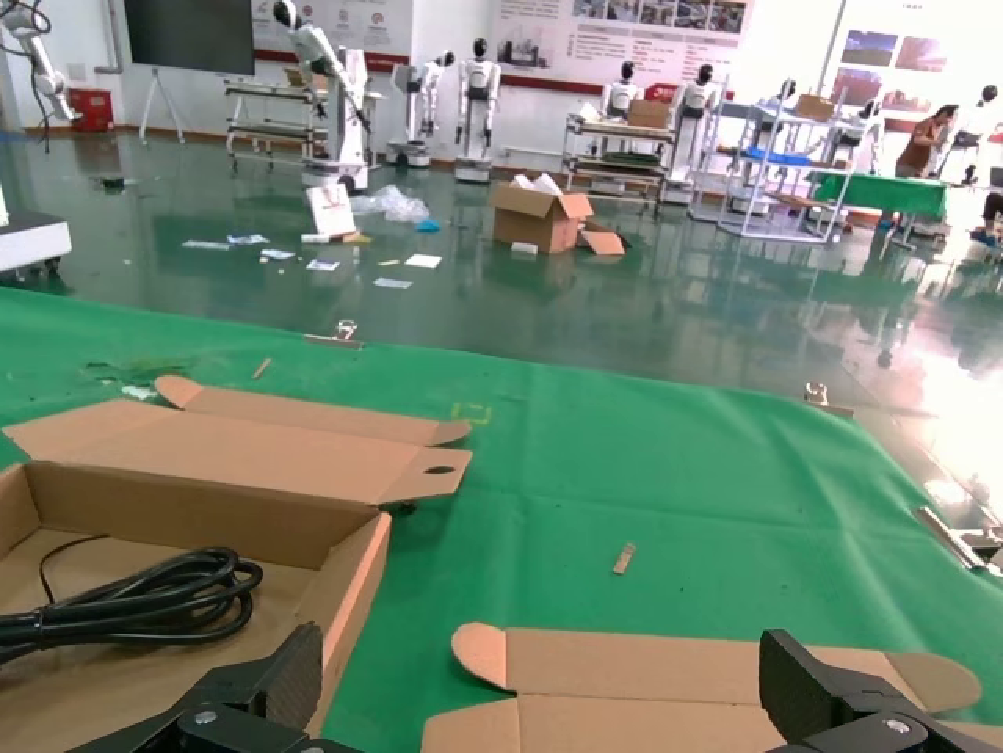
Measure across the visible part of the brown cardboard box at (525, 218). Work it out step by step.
Real size ≈ 56.9 cm
Endpoints: (495, 214), (578, 225)
Apparent size = √((578 − 495)² + (225 − 214)²) = 84 px
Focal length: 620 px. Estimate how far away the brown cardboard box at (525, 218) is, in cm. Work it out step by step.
Distance = focal length × real size ÷ apparent size = 620 × 56.9 ÷ 84 = 420.0 cm
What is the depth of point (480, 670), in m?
0.339
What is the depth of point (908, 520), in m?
0.522
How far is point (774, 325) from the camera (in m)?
3.388
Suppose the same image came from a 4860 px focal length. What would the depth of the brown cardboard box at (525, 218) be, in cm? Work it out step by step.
Distance = focal length × real size ÷ apparent size = 4860 × 56.9 ÷ 84 = 3292.1 cm
